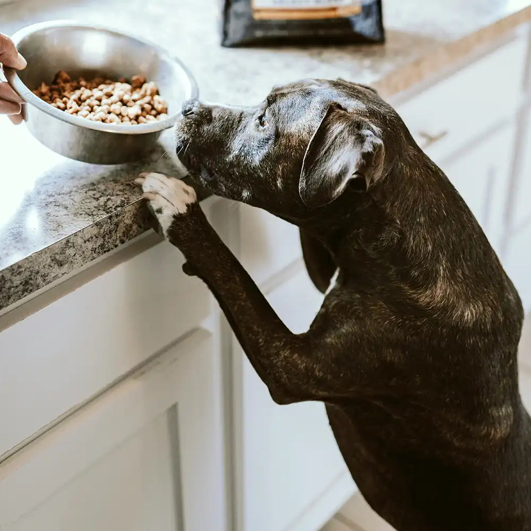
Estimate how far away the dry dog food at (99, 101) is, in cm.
120.5
